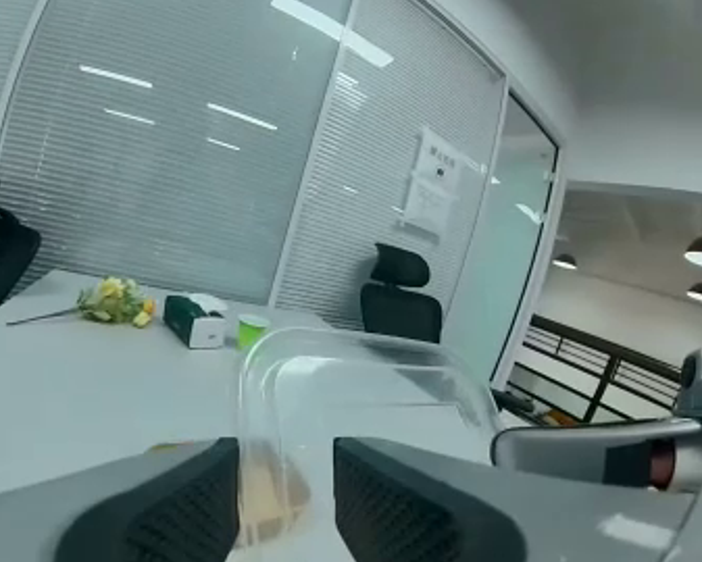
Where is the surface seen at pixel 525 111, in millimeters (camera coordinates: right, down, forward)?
(1277, -1185, 2039)

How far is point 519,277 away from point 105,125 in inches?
106.50

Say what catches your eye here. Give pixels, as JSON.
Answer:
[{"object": "clear plastic container", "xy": [355, 425]}]

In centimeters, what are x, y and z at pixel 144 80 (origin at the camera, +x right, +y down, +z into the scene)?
(-62.7, -66.4, 77.2)

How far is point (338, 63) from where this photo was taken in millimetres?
1133

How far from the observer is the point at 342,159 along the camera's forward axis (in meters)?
1.244

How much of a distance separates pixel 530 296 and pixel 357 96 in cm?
210.8

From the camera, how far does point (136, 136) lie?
801mm

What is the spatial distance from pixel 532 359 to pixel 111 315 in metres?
3.131

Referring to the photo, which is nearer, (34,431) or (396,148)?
(34,431)

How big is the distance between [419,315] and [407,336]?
14.2cm

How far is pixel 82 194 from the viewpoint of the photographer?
741 mm

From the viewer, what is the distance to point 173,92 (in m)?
0.835

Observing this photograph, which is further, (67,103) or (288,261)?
(288,261)

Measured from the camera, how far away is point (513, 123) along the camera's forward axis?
1987 millimetres

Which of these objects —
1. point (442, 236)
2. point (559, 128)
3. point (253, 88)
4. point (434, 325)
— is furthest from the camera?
point (559, 128)

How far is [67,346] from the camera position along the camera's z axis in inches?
15.79

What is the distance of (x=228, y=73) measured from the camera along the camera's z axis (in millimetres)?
920
